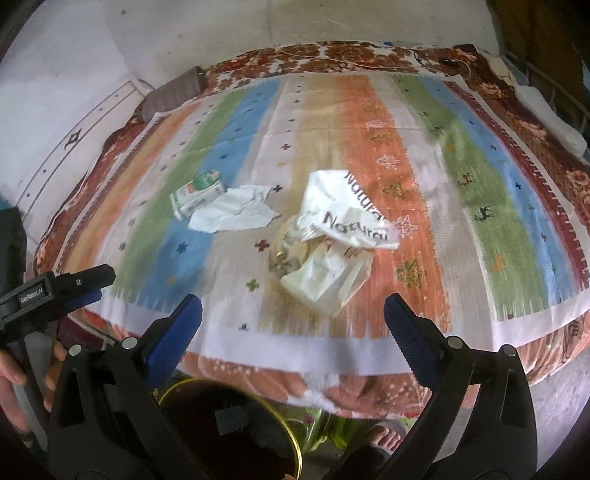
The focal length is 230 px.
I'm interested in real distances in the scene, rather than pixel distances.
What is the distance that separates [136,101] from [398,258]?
5.279ft

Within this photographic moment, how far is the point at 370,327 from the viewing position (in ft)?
0.73

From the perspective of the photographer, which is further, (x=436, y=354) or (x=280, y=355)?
(x=280, y=355)

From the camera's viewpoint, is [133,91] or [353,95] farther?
[133,91]

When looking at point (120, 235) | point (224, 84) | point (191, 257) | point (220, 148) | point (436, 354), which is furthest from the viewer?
point (224, 84)

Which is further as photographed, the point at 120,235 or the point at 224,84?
the point at 224,84

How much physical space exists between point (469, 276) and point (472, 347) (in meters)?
0.09

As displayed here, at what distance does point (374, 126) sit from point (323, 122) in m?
0.12

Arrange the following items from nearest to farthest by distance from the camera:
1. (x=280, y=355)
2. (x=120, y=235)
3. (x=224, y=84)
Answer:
(x=280, y=355), (x=120, y=235), (x=224, y=84)

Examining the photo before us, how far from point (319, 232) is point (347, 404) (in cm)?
20.8

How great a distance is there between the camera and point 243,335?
24.3 centimetres

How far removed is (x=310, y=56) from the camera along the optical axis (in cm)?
76.3

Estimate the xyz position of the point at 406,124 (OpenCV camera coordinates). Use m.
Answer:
(0.254, -0.246, 0.421)

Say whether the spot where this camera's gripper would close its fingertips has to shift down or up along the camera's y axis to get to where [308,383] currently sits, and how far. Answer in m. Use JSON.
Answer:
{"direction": "down", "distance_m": 0.126}

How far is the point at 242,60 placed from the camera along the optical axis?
2.891 ft

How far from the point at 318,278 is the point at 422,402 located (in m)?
0.20

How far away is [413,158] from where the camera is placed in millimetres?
360

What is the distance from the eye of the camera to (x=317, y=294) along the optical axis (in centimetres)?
22.8

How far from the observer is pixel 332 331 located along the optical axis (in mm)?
228

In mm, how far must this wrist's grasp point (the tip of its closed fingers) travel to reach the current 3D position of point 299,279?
111

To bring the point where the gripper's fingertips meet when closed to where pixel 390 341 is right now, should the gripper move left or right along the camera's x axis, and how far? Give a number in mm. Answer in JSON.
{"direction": "right", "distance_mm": 103}

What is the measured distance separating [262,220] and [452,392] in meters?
0.32

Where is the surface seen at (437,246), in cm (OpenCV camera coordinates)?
(19.3, 1.6, 26.1)

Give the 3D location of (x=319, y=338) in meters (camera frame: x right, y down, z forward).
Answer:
(0.028, 0.112, 0.226)

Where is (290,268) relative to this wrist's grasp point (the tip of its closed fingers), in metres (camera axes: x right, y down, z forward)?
(-0.004, 0.004, 0.145)

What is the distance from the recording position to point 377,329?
0.22 meters

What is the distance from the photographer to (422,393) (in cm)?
17.9
